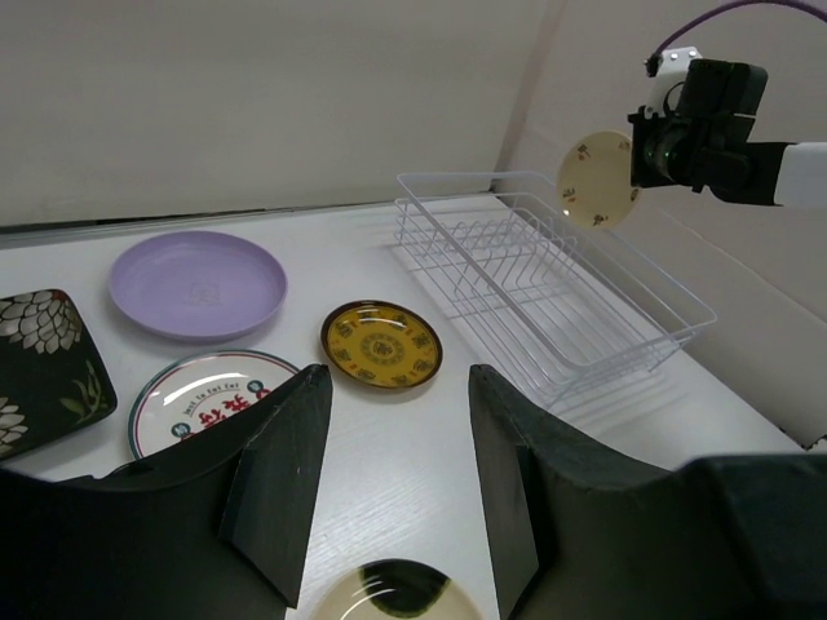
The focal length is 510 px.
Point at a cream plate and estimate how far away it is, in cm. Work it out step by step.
Position in the image: (596, 193)
Edge pixels: (589, 136), (604, 228)
Size in pixels = sqrt((604 - 589)^2 + (228 - 136)^2) = 93 px
Physical size: about 13.1 cm
Depth = focal length * physical size / size in pixels = 510 * 13.1 / 93 = 71.8 cm
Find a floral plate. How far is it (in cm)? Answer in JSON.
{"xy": [56, 388], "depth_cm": 46.1}
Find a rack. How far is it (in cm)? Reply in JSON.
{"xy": [573, 313], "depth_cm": 80.2}
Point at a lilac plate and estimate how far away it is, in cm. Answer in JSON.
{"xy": [199, 284], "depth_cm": 61.8}
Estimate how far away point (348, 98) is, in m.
0.769
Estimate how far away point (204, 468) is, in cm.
7.4
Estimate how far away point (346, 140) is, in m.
0.816
